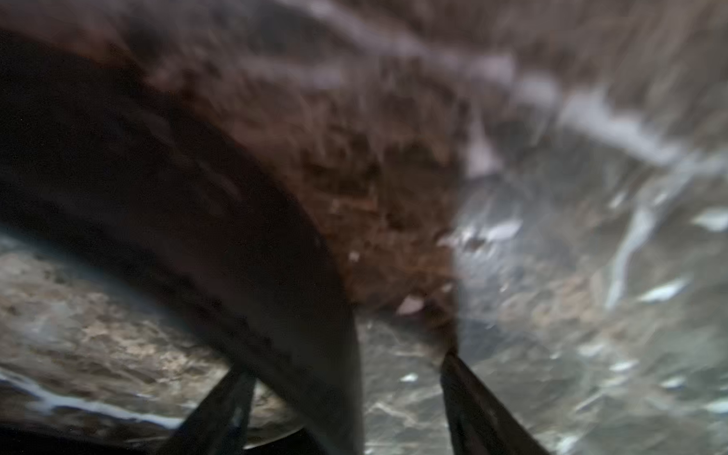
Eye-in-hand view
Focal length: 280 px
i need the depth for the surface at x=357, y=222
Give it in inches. From the viewpoint of this photo, the surface at x=357, y=222 is 2.5 inches away.
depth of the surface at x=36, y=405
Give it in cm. The surface at x=36, y=405 has a depth from the camera of 10.4 centimeters.
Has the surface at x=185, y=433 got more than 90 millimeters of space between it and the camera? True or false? False.
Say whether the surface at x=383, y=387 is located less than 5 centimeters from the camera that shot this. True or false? False.
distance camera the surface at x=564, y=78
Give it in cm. The surface at x=564, y=78 lies at roughly 5.0 centimeters from the camera.
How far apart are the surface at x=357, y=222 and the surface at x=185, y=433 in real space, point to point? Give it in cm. Between the surface at x=357, y=222 and the surface at x=185, y=433, the distance is 6.0 centimeters.
